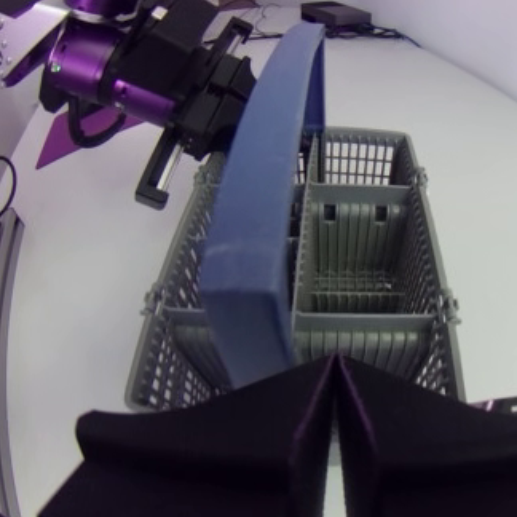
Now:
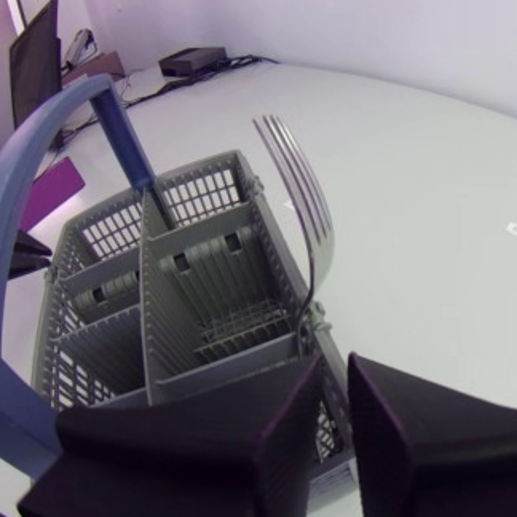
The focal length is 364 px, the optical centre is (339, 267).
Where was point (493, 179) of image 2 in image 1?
out of view
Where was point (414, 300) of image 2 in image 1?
[500, 316]
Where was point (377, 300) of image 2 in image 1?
[471, 305]
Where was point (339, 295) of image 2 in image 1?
hidden
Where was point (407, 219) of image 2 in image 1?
[513, 243]
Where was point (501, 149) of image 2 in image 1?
out of view
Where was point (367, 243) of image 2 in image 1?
[475, 252]
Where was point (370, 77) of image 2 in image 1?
[505, 94]
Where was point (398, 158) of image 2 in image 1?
[516, 184]
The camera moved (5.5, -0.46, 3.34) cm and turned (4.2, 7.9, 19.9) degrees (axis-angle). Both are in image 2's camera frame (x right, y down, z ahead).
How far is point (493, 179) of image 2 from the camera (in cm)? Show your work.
In image 1: out of view, so can't triangulate
Estimated depth ≈ 39.0 cm
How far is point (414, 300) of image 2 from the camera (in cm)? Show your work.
In image 1: (500, 316)
Lens distortion: too large to triangulate
Estimated depth ≈ 28.9 cm
